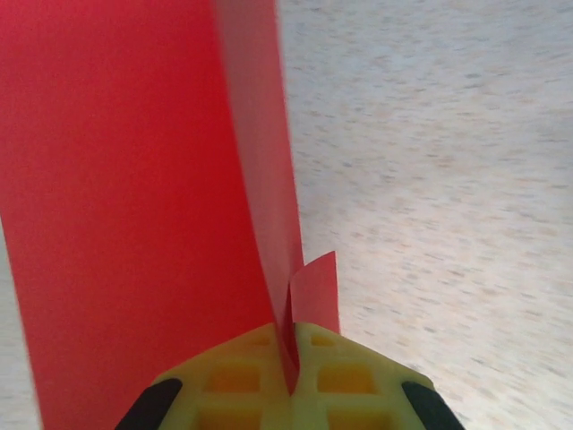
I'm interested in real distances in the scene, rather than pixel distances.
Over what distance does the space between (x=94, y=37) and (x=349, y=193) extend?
7.29 inches

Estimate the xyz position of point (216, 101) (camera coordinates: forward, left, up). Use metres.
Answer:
(0.200, 0.040, 0.065)

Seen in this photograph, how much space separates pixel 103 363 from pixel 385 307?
0.574 ft

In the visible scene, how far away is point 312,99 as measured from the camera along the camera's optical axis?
269 mm

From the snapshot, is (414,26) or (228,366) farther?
(414,26)

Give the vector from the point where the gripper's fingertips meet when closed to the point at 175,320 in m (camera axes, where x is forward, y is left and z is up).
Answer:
(0.094, 0.061, -0.023)

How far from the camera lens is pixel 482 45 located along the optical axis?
25.1 cm

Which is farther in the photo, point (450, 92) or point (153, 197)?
point (450, 92)

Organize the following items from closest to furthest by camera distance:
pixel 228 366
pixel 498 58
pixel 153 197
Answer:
pixel 228 366
pixel 153 197
pixel 498 58

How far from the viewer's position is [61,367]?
0.201 metres

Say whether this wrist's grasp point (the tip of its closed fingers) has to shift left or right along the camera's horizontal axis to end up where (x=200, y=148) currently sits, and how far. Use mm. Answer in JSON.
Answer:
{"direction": "left", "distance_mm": 50}

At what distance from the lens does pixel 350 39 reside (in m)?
0.272

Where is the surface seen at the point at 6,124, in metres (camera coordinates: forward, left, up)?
(0.200, 0.163, 0.052)

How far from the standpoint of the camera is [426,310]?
0.226 meters

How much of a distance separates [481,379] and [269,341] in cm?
19.7

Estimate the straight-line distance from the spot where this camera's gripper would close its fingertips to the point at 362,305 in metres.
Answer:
0.152

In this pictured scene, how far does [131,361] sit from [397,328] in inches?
6.42

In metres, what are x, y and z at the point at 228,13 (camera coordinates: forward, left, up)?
(0.216, 0.036, 0.125)

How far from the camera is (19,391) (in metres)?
0.272

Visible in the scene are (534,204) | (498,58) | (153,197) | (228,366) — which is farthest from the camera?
(498,58)

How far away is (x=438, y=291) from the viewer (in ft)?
0.745

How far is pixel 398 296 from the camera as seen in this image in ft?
0.758

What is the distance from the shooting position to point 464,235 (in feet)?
0.756

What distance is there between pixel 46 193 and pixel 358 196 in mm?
197

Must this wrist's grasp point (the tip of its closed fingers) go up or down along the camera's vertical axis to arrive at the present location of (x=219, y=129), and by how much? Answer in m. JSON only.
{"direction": "up", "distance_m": 0.083}

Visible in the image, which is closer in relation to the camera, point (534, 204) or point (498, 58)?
point (534, 204)

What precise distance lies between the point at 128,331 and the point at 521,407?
0.235 meters
